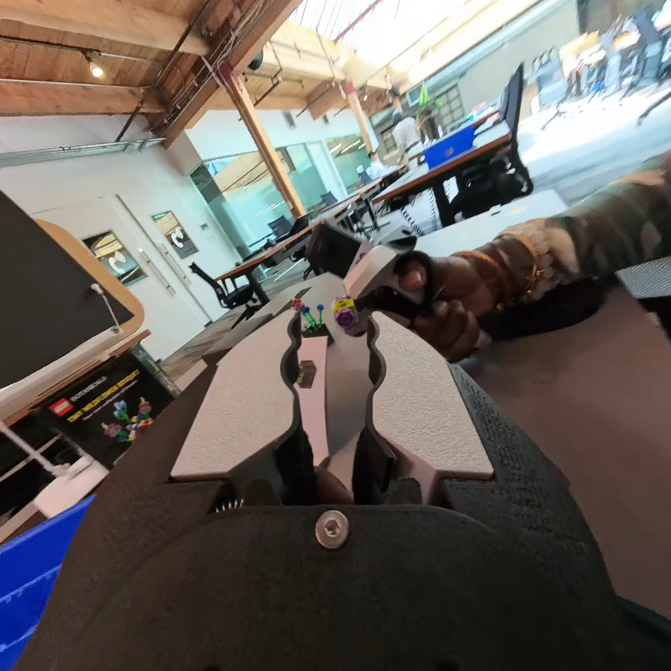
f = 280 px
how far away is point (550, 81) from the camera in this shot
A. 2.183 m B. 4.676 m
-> B.
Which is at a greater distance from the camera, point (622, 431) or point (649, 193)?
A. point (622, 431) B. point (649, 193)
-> B.
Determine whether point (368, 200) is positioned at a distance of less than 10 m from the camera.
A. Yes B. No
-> A.
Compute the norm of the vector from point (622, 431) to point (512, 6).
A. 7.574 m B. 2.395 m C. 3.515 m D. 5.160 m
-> A.
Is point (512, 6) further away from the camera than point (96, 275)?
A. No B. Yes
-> B.
